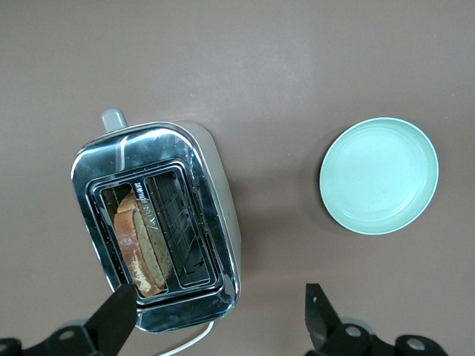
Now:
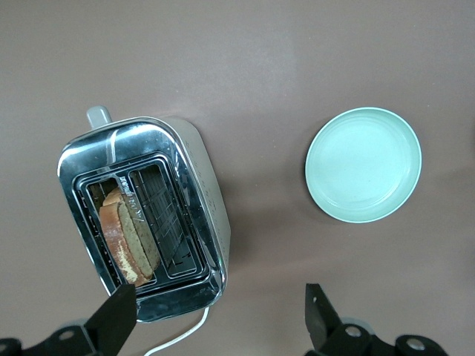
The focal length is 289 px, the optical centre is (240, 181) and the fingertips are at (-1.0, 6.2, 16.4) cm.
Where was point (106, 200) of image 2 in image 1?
[120, 207]
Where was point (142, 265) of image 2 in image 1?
[155, 274]
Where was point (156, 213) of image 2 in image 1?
[168, 221]
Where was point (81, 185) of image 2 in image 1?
[94, 190]
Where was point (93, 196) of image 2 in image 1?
[106, 201]
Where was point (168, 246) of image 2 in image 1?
[180, 254]
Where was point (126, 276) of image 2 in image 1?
[139, 286]
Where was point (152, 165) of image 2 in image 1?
[168, 172]
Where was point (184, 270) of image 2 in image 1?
[197, 280]
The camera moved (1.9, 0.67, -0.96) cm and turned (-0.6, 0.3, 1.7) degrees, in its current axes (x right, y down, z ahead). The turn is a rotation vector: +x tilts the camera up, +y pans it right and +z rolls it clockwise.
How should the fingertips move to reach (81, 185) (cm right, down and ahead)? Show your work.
In image 1: (94, 190)
Lens distortion: small, but the point shifts too little to triangulate reliably
Estimated depth ≈ 32.4 cm
Right of the camera ≈ -18.0 cm
Down from the camera ≈ 0.4 cm
Offset = (right, down, depth) − fingertips = (-18.0, 0.4, 32.4) − (-1.0, 6.2, 16.4) = (-17.0, -5.8, 16.0) cm
Between the fingers? no
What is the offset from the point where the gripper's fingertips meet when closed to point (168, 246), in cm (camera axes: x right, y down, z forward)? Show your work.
In image 1: (180, 254)
Lens distortion: small
Corrected for the turn = (180, 254) rotated by (0.6, -0.3, -1.7) degrees = (181, 253)
Parallax in x = 181 − 168 = 13 px
Pixels from centre = 181 − 240 = -59 px
Depth = (focal length × move right − pixels from centre × move ahead) / parallax = (289 × 1.9 − (-59) × (-0.96)) / 13 = (549.1 − 56.64) / 13 = 492.46 / 13 = 37.9 cm
Right of the camera = (x − centre x) × depth / focal length = (168 − 240) × 37.9 / 289 = -9.4 cm
Down from the camera = (y − centre y) × depth / focal length = (246 − 181) × 37.9 / 289 = 8.5 cm
Offset = (right, down, depth) − fingertips = (-9.4, 8.5, 37.9) − (-1.0, 6.2, 16.4) = (-8.4, 2.3, 21.5) cm
Between the fingers? no
